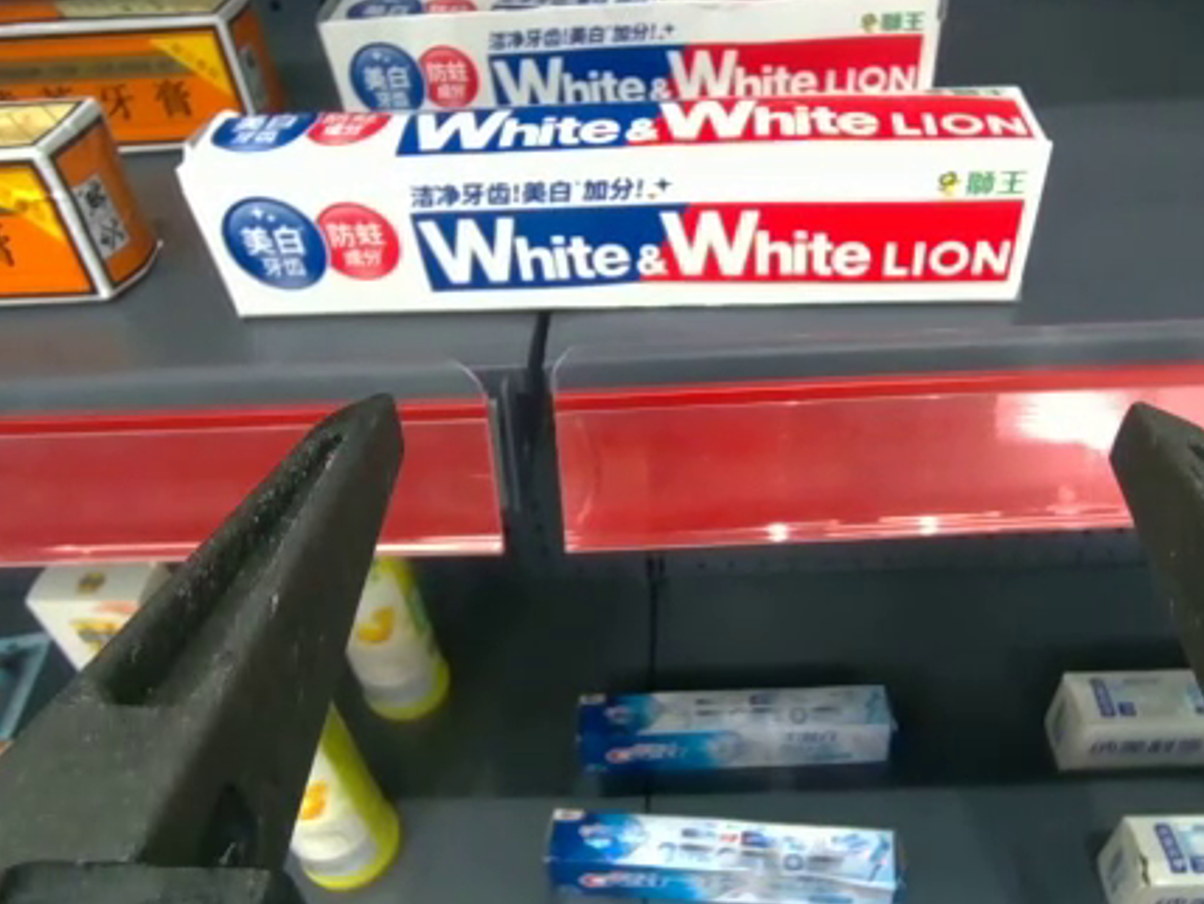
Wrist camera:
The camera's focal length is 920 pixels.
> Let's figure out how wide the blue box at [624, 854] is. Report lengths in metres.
I'd say 0.048 metres.
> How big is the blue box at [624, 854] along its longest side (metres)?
My estimate is 0.205 metres.
